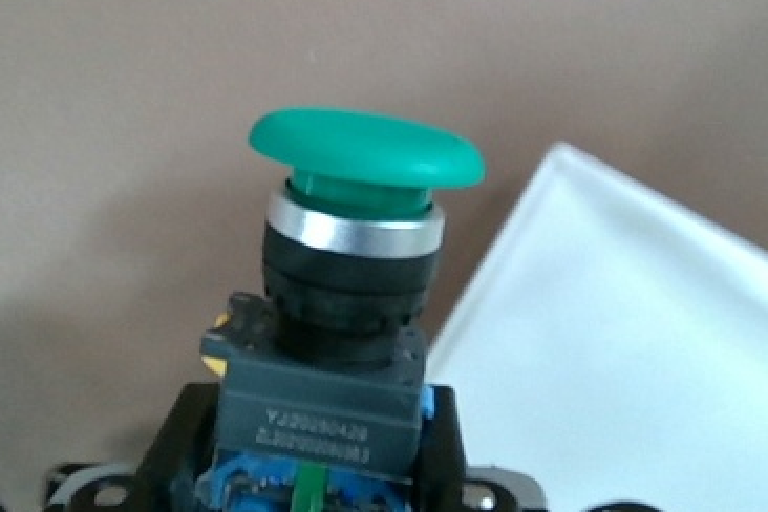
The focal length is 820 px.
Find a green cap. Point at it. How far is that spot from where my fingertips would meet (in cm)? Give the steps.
Where the fingertips would meet: pixel (321, 435), depth ≈ 16.4 cm
Green cap: pixel (366, 166), depth ≈ 12.8 cm
Forward = object depth - fingertip depth = 12.8 - 16.4 = -3.6 cm
Right of the fingertips ≈ 0.9 cm
Down from the fingertips ≈ -5.5 cm
Straight-line distance = √(forward² + right² + down²) = √((-3.6)² + 0.9² + (-5.5)²) = 6.6 cm
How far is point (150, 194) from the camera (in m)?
0.35
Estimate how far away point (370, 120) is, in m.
0.14
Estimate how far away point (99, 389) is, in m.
0.37
